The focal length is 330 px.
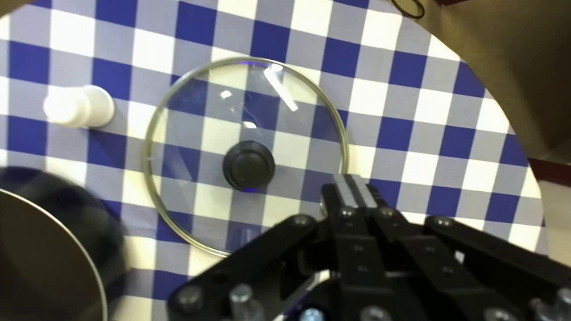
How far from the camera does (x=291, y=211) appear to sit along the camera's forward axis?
42.0 cm

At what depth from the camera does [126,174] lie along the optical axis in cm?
39.9

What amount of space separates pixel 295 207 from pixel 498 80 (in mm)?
1129

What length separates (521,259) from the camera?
4.04 inches

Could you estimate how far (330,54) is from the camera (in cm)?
39.4

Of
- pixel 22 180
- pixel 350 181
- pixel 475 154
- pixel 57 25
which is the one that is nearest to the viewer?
pixel 350 181

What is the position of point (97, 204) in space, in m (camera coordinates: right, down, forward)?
(-0.218, 0.050, 0.379)

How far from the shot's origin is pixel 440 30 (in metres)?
1.127

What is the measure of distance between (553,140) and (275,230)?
1529 millimetres

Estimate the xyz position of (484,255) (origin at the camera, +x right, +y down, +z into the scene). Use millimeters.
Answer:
(65, 31, 106)

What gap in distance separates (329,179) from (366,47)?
168 mm

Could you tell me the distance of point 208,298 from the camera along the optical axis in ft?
0.273

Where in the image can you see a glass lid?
[214, 178]

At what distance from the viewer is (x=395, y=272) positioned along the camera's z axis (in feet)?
0.331

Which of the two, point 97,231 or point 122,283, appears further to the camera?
point 122,283

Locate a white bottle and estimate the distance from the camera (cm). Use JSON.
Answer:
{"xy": [84, 106], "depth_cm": 33.2}

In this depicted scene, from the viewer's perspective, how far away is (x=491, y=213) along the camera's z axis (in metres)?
0.447

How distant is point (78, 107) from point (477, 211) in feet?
1.626

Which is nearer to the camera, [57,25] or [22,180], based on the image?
[22,180]
